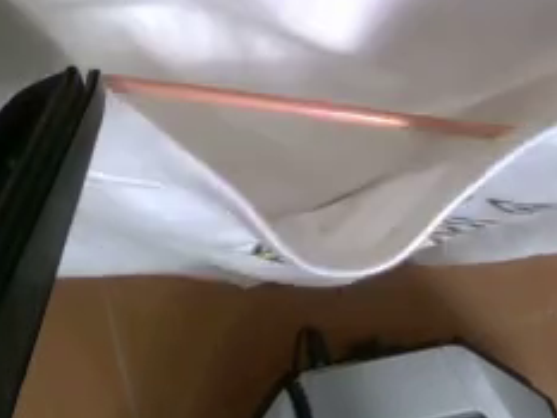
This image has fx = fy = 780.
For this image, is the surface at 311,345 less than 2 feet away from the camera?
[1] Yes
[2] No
2
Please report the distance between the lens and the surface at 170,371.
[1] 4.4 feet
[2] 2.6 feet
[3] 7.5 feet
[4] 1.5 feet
1
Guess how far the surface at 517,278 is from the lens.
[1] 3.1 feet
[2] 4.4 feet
2
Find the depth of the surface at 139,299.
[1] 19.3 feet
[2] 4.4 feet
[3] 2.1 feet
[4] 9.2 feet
2
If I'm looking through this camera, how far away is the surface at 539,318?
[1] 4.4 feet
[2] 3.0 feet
1
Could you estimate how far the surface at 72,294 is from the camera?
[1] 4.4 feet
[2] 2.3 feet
1
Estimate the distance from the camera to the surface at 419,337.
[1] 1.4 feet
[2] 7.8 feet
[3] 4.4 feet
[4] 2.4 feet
3
